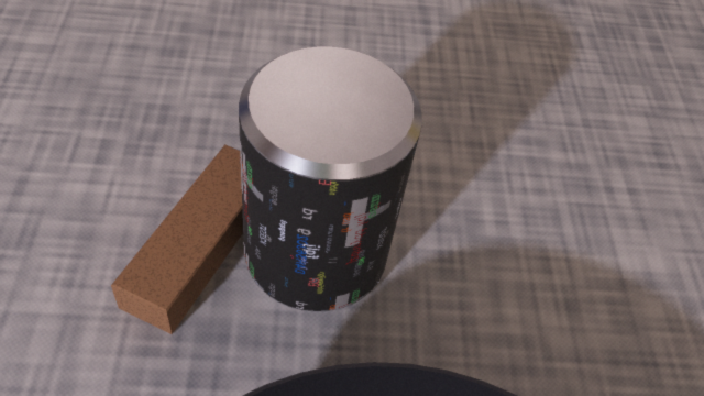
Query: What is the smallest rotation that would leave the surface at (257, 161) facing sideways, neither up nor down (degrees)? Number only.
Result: 0
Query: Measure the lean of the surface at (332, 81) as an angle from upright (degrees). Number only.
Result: 90
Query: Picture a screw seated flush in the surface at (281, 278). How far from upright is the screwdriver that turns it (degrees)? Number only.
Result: 90
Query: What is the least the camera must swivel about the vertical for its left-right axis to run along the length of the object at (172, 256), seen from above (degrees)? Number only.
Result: 65
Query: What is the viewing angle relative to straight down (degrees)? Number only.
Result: 38
